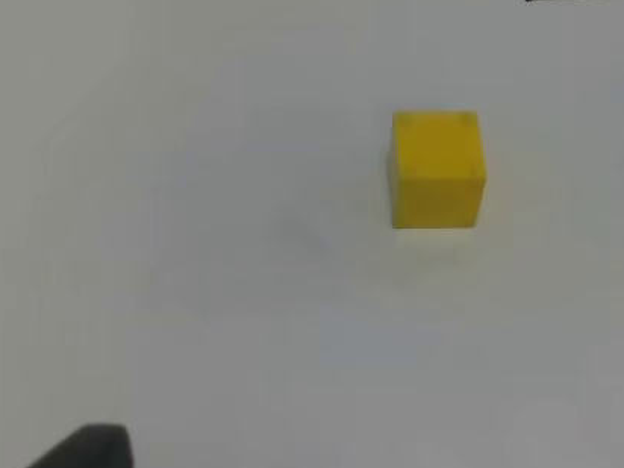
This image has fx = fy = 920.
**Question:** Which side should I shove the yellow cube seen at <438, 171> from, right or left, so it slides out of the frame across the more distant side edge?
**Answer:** right

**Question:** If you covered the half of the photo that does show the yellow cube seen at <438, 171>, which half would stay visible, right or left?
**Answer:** left

